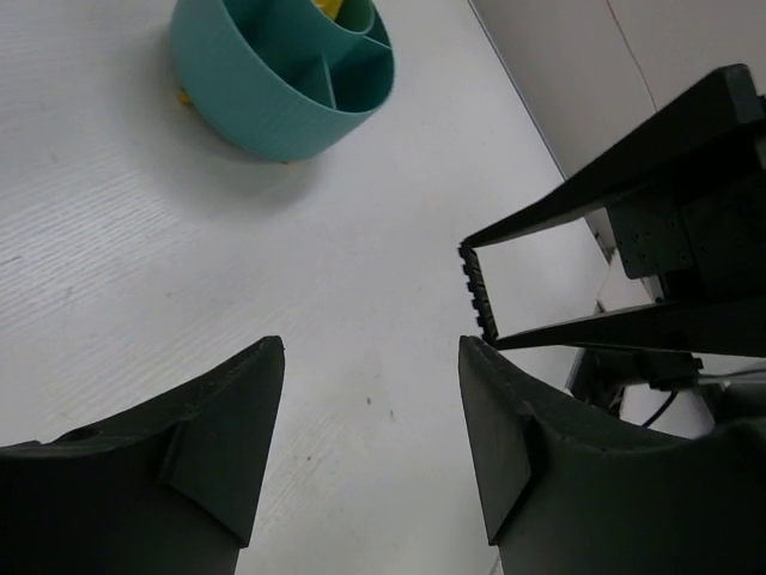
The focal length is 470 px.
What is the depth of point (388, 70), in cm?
36.5
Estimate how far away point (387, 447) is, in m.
0.385
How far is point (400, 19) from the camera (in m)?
0.563
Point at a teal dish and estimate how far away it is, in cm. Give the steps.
Location: (275, 54)
Endpoints: (180, 80), (393, 80)
Apparent span = 393 − 180 = 213 px
True span ≈ 15.3 cm
Distance from the camera = focal length × true span / apparent span = 470 × 15.3 / 213 = 33.8 cm
